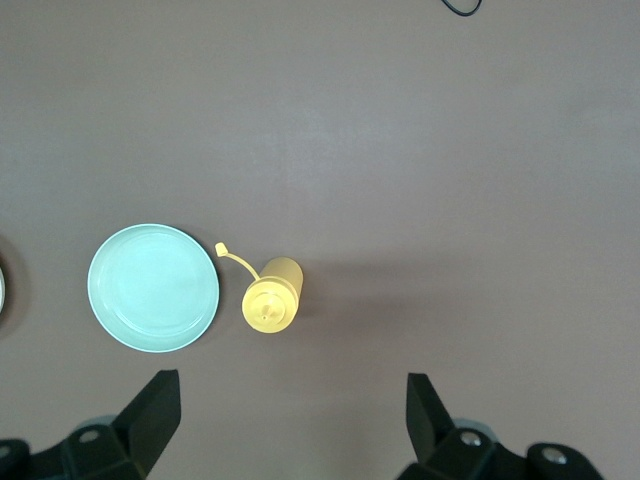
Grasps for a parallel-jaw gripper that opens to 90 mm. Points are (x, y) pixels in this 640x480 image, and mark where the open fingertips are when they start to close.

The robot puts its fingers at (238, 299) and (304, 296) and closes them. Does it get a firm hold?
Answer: Yes

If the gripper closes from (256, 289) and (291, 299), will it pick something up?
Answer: No

